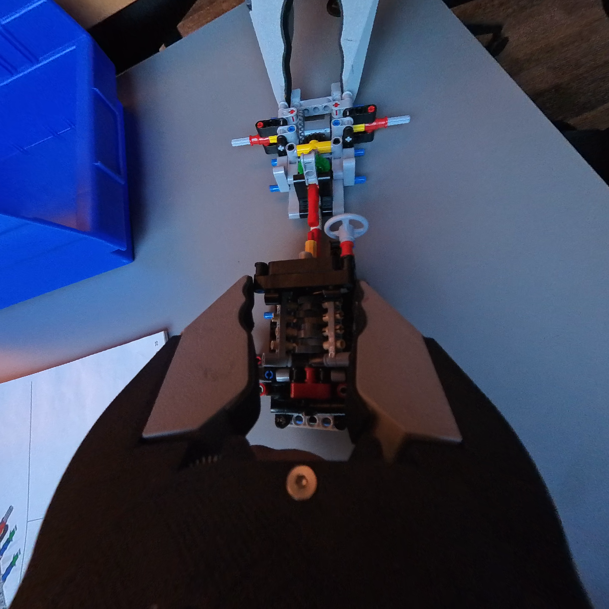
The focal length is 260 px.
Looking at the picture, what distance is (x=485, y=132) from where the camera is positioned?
0.180 meters

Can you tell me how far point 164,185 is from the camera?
23.3 cm

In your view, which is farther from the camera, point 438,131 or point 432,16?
point 432,16

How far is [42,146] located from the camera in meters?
0.280

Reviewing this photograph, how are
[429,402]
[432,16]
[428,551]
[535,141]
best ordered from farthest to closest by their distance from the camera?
1. [432,16]
2. [535,141]
3. [429,402]
4. [428,551]

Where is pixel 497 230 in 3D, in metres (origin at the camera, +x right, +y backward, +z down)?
(0.124, -0.164, -0.047)

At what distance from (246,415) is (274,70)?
0.761 feet

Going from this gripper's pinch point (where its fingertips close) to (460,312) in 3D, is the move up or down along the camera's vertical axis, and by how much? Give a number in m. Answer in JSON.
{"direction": "down", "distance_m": 0.020}

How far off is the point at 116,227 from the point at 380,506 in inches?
8.97

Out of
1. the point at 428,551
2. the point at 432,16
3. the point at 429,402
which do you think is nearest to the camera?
the point at 428,551

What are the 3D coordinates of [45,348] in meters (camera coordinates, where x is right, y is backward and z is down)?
(-0.222, -0.219, 0.037)

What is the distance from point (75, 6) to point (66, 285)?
9.97 inches

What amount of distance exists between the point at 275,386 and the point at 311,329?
4.2 cm

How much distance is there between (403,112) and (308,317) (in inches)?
7.11

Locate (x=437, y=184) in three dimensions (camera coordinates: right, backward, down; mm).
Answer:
(94, -179, -84)

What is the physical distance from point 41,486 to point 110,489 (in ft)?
0.733

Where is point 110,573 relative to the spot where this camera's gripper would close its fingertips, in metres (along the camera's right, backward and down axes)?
(-0.030, 0.113, 0.057)

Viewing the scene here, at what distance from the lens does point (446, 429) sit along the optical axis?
6.3cm

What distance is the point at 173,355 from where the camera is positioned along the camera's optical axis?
3.29 inches

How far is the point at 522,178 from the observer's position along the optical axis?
168 millimetres

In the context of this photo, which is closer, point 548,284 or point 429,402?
point 429,402

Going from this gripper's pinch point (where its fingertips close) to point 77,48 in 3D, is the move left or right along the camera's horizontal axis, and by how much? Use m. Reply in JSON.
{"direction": "left", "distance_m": 0.194}

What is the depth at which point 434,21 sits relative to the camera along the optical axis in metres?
0.210

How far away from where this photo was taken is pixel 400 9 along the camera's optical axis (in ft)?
0.722

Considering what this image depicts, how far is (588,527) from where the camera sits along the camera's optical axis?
124 mm

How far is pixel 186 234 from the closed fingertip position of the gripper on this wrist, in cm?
12.6

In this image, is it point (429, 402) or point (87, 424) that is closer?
point (429, 402)
